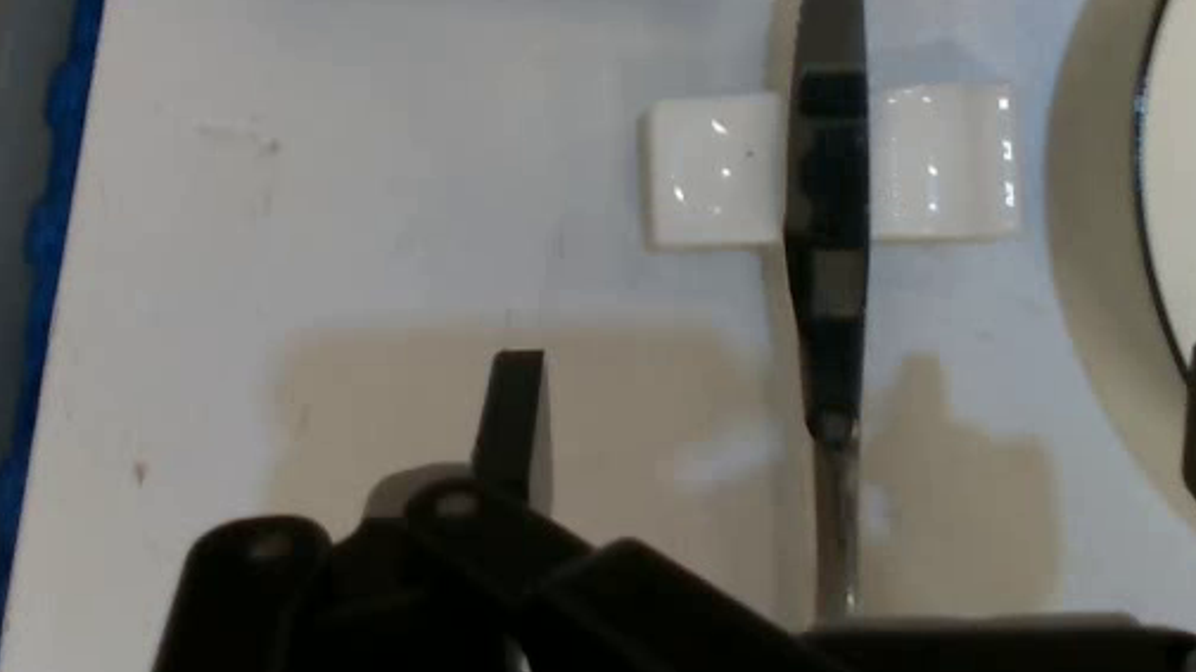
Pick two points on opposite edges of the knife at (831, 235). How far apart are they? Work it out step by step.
Real span ≈ 1.7 cm
Endpoints: (784, 235), (869, 236)
Span in pixels = √((869 - 784)² + (236 - 235)²) = 85 px
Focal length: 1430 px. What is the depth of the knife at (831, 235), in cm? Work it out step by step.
Depth = focal length × real span / span in pixels = 1430 × 1.7 / 85 = 28.6 cm
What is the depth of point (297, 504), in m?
0.318
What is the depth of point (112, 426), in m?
0.326
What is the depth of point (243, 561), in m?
0.118
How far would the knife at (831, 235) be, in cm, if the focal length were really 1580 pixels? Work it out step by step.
Depth = focal length × real span / span in pixels = 1580 × 1.7 / 85 = 31.6 cm
